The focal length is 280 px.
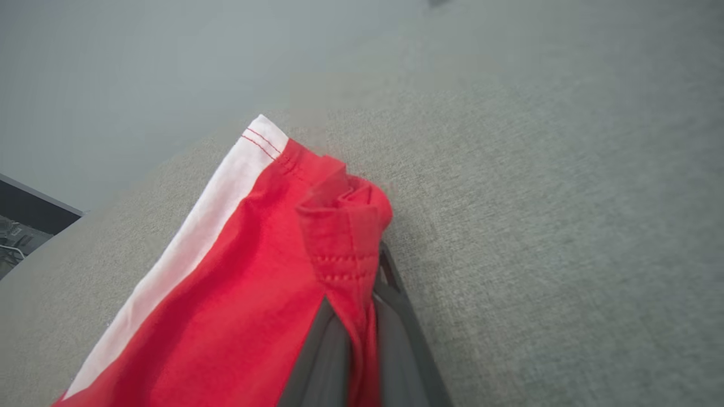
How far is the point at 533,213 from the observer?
0.358ft

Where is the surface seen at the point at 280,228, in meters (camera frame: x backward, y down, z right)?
(-0.148, 0.001, -0.043)

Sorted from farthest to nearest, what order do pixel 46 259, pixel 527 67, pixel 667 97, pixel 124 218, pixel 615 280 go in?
pixel 46 259 > pixel 124 218 > pixel 527 67 > pixel 667 97 > pixel 615 280

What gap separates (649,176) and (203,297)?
0.20 m

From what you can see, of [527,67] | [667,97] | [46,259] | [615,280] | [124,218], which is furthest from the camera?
[46,259]

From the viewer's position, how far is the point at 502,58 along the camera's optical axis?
16.0 centimetres

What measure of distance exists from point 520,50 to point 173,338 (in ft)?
0.79

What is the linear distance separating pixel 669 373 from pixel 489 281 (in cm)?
5.4

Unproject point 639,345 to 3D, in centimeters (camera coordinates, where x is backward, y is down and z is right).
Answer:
(-8.0, 3.5, 8.2)

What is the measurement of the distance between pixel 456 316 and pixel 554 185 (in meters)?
0.07

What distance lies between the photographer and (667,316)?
80mm

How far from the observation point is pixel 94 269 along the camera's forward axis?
236 mm

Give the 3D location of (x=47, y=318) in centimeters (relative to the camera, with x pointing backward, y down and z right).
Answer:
(-23.1, 7.9, -27.5)

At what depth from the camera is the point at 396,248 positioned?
4.91 inches

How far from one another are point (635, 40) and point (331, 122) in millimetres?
172

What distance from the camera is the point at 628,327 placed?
83mm

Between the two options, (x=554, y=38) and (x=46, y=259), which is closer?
(x=554, y=38)

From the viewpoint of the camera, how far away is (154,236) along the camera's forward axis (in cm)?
21.7

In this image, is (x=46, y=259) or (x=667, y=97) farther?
(x=46, y=259)

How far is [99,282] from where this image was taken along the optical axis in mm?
220

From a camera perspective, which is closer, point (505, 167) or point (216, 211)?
point (505, 167)

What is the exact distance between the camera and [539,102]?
134 mm

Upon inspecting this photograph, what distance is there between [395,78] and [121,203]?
0.30 meters
